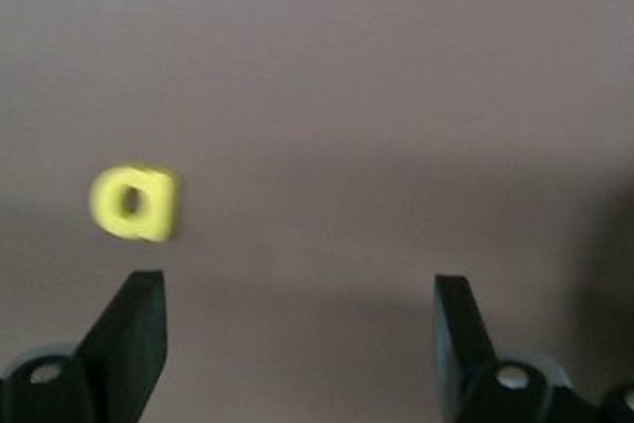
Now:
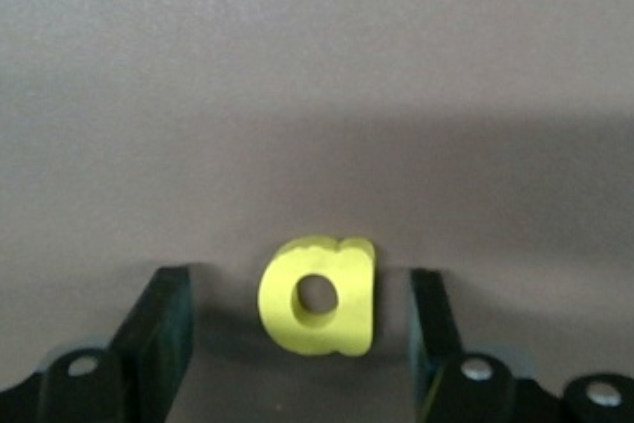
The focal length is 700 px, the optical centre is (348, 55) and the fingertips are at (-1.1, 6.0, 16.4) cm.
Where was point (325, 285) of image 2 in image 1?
[139, 195]
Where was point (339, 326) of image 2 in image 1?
[148, 222]
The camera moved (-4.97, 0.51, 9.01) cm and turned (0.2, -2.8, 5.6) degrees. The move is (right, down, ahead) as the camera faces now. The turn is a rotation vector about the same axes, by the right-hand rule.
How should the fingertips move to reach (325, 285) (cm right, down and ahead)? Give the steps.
In image 1: (139, 195)
Lens distortion: small
With the camera's turn undone = (139, 195) rotated by (-0.2, 2.8, -5.6) degrees = (190, 214)
Shift in x = 190 − 325 = -135 px
Pixels from centre = 190 − 348 = -158 px
Depth = (focal length × move right − pixels from centre × move ahead) ÷ shift = (700 × (-4.97) − (-158) × 9.01) ÷ (-135) = (-3479 − (-1423.58)) ÷ (-135) = -2055.42 ÷ (-135) = 15.2 cm
Right of the camera = (x − centre x) × depth ÷ focal length = (325 − 348) × 15.2 ÷ 700 = -0.5 cm
Down from the camera = (y − centre y) × depth ÷ focal length = (285 − 55) × 15.2 ÷ 700 = 5.0 cm
From the fingertips = (right, down, depth) − fingertips = (-0.5, 5.0, 15.2) − (-1.1, 6.0, 16.4) = (0.6, -1.0, -1.2) cm
Would the fingertips close on that exact spot? maybe
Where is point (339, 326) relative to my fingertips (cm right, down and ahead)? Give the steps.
In image 1: (148, 222)
Lens distortion: small
With the camera's turn undone = (148, 222) rotated by (-0.2, 2.8, -5.6) degrees = (201, 239)
Shift in x = 201 − 339 = -138 px
Pixels from centre = 201 − 348 = -147 px
Depth = (focal length × move right − pixels from centre × move ahead) ÷ shift = (700 × (-4.97) − (-147) × 9.01) ÷ (-138) = (-3479 − (-1324.47)) ÷ (-138) = -2154.53 ÷ (-138) = 15.6 cm
Right of the camera = (x − centre x) × depth ÷ focal length = (339 − 348) × 15.6 ÷ 700 = -0.2 cm
Down from the camera = (y − centre y) × depth ÷ focal length = (326 − 55) × 15.6 ÷ 700 = 6.0 cm
From the fingertips = (right, down, depth) − fingertips = (-0.2, 6.0, 15.6) − (-1.1, 6.0, 16.4) = (0.9, 0.0, -0.8) cm
Would the fingertips close on that exact spot? yes
